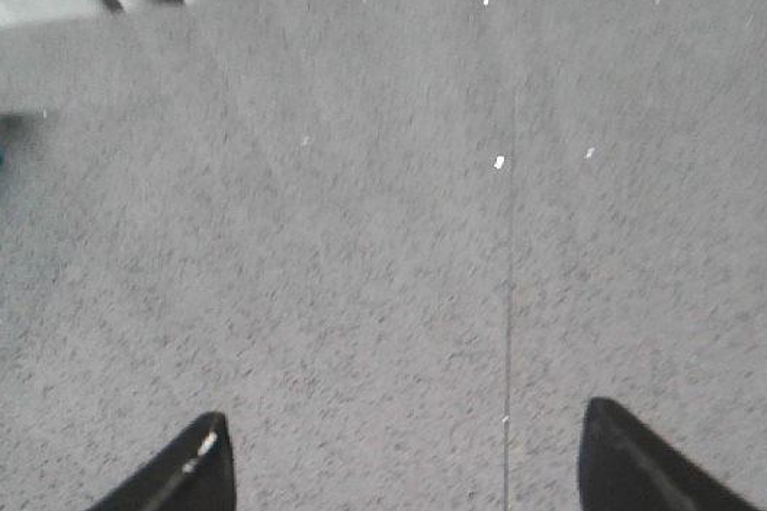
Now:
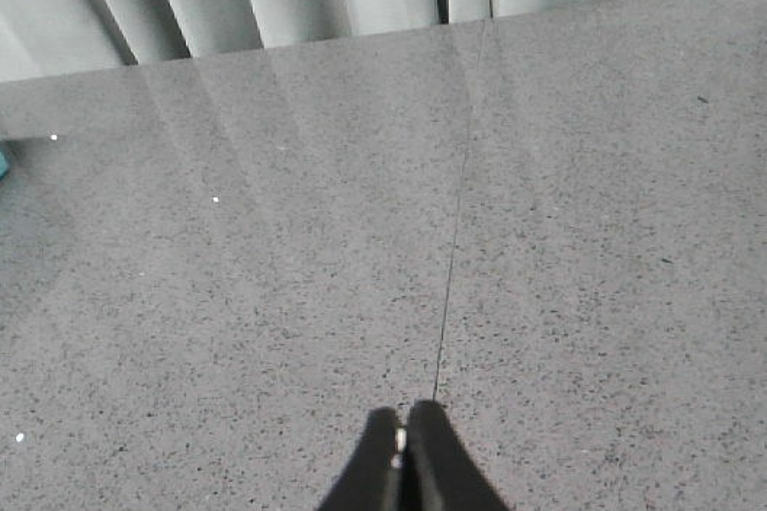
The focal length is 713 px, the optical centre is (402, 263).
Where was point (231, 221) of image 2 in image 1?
[263, 240]
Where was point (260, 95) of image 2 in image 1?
[271, 61]
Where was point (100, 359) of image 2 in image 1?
[148, 419]
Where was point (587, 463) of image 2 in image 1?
out of view
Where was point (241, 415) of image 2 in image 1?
[310, 498]
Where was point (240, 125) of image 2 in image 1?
[254, 105]
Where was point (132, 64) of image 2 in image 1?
[117, 10]
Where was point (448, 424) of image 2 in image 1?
on the gripper
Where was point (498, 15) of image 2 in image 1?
out of view
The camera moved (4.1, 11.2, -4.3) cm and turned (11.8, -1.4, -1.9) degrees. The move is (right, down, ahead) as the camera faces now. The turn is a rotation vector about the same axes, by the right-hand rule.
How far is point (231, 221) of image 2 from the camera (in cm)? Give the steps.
In image 1: (263, 240)
Lens distortion: small
Without the rotation = (263, 240) rotated by (-11.8, 1.4, 1.9) degrees = (278, 383)
Disparity in y = 383 − 221 = 162 px
Pixels from centre = 383 − 263 = 120 px
Depth = (focal length × move down − pixels from centre × move ahead) ÷ disparity = (713 × 11.2 − 120 × (-4.3)) ÷ 162 = (7985.6 − (-516)) ÷ 162 = 8501.6 ÷ 162 = 52.5 cm
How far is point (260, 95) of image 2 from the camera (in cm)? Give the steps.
In image 1: (271, 61)
Lens distortion: small
Without the rotation = (271, 61) rotated by (-11.8, 1.4, 1.9) degrees = (297, 210)
Disparity in y = 210 − 95 = 115 px
Pixels from centre = 210 − 263 = -53 px
Depth = (focal length × move down − pixels from centre × move ahead) ÷ disparity = (713 × 11.2 − (-53) × (-4.3)) ÷ 115 = (7985.6 − 227.9) ÷ 115 = 7757.7 ÷ 115 = 67.5 cm
